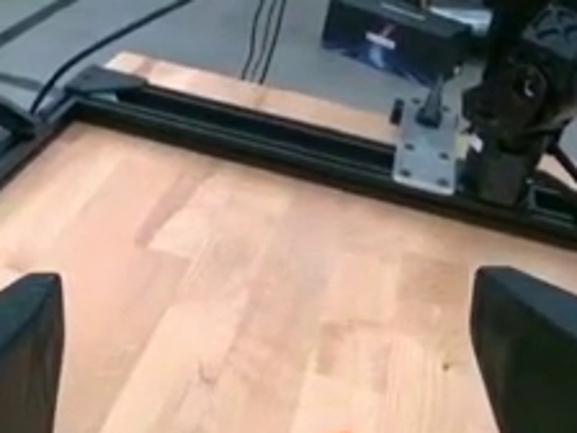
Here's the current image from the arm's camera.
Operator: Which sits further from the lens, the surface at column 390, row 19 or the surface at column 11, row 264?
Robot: the surface at column 390, row 19
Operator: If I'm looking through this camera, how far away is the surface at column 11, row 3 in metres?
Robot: 3.32 meters
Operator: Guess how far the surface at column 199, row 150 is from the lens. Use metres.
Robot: 0.72 meters
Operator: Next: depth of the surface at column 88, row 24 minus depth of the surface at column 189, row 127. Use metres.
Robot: 2.56 meters
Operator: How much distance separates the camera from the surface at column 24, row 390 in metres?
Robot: 0.09 meters
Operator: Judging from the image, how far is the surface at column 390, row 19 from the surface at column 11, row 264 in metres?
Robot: 3.02 meters
